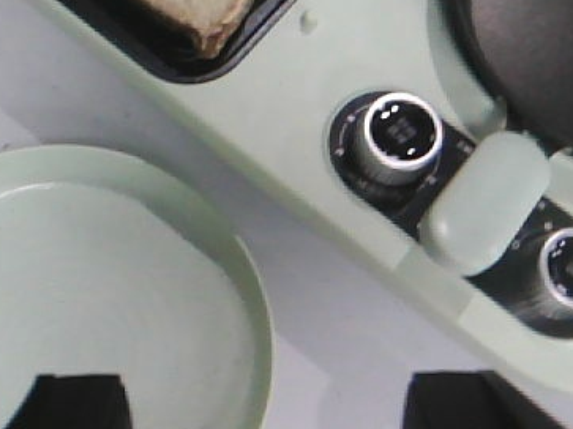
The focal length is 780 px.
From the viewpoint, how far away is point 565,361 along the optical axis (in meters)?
0.311

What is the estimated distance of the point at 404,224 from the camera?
0.315m

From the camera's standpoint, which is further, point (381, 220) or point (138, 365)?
point (138, 365)

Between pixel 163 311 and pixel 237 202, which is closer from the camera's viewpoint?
pixel 163 311

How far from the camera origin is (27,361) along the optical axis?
0.336m

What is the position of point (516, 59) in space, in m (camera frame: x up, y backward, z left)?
(0.066, -0.339, -0.098)

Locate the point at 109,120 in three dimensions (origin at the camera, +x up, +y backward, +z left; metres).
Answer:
(0.046, -0.374, 0.086)

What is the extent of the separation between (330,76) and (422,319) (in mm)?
123

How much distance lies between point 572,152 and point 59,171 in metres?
0.223

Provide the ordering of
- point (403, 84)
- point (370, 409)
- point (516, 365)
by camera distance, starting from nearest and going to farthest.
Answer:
1. point (516, 365)
2. point (403, 84)
3. point (370, 409)

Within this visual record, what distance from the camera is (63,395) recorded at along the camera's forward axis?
10.5 centimetres

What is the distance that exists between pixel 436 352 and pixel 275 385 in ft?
0.253

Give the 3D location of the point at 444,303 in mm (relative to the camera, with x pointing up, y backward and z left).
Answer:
(-35, -311, -62)

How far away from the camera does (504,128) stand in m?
0.331

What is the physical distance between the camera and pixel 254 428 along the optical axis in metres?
0.326

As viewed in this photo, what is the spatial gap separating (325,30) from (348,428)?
17.6 cm

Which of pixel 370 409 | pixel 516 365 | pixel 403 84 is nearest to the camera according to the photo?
pixel 516 365

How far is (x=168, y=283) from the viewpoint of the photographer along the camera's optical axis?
0.352 m

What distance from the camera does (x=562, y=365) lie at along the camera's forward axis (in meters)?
0.311

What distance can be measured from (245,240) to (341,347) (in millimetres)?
67

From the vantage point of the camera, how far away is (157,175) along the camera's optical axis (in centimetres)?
34.9

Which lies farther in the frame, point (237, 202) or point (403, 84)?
point (237, 202)

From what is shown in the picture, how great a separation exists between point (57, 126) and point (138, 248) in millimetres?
73
